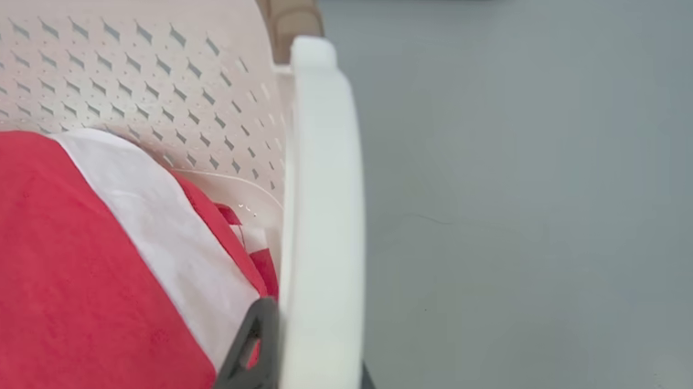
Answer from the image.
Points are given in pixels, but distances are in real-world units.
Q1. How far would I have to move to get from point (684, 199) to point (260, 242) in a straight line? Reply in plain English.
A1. The straight-line distance between point (684, 199) and point (260, 242) is 20.0 centimetres.

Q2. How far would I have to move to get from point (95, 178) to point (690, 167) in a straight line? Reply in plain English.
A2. The straight-line distance between point (95, 178) and point (690, 167) is 27.1 centimetres.

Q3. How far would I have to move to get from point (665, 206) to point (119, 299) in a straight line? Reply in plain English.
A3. The straight-line distance between point (665, 206) and point (119, 299) is 24.5 centimetres.

